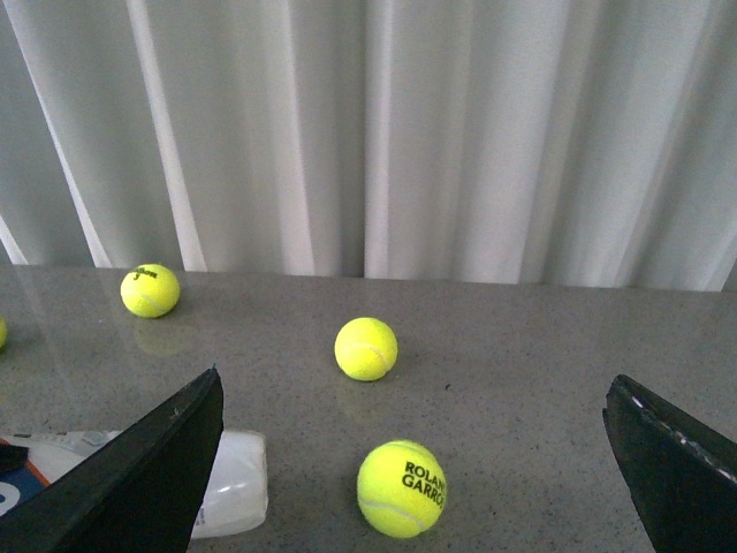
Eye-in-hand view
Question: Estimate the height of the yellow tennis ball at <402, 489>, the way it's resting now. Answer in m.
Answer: It stands 0.062 m high.

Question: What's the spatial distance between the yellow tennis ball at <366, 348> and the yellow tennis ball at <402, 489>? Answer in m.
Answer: The distance is about 0.168 m.

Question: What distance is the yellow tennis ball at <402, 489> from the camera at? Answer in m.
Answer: I'd estimate 0.325 m.

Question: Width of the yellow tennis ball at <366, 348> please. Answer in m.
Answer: I'd put it at 0.066 m.

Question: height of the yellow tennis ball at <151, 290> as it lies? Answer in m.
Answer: I'd say 0.065 m.

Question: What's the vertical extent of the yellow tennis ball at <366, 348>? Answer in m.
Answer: Its top is 0.061 m up.

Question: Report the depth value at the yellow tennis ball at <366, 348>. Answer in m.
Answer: About 0.471 m from the camera.

